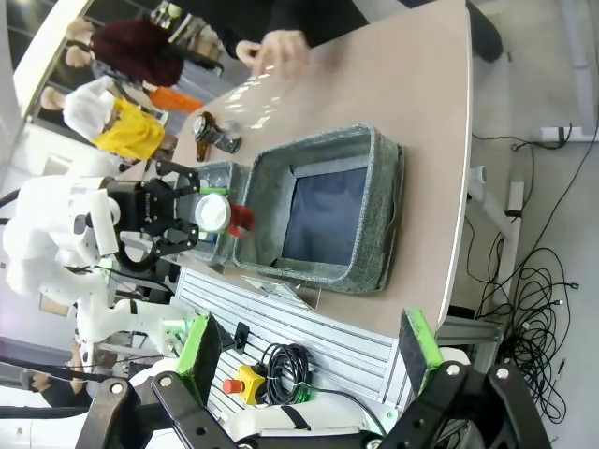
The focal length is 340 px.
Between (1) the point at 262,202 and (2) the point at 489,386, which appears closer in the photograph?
(2) the point at 489,386

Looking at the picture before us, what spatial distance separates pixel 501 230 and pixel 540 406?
747mm

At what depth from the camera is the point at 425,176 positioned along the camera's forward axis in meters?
0.45

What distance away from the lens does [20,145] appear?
428.2 cm

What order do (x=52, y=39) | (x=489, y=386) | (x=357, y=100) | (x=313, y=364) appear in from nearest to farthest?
(x=489, y=386)
(x=357, y=100)
(x=313, y=364)
(x=52, y=39)

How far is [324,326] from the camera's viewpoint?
708 millimetres

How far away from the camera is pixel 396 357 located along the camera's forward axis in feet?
1.84

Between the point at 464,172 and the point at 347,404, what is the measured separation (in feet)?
1.47

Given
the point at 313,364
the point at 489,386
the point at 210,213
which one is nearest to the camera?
the point at 489,386

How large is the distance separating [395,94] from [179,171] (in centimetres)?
37.3

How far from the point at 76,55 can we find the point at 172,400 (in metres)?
3.15

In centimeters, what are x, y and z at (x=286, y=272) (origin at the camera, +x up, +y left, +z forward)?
(-5.9, 2.0, 49.9)

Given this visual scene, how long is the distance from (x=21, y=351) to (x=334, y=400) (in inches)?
237.54

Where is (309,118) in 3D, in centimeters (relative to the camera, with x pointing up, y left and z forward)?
(24.3, -1.9, 69.2)

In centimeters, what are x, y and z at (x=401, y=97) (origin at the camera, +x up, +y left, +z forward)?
(22.6, -16.8, 52.1)

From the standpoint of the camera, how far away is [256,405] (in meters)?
0.77

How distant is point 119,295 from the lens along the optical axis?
2.30m

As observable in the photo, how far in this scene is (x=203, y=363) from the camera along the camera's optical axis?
0.380ft

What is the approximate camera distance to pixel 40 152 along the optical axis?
4603mm

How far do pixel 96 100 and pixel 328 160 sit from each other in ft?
8.31

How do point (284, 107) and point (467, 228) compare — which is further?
point (467, 228)

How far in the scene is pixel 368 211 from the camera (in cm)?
41.2

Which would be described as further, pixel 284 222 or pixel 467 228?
pixel 467 228
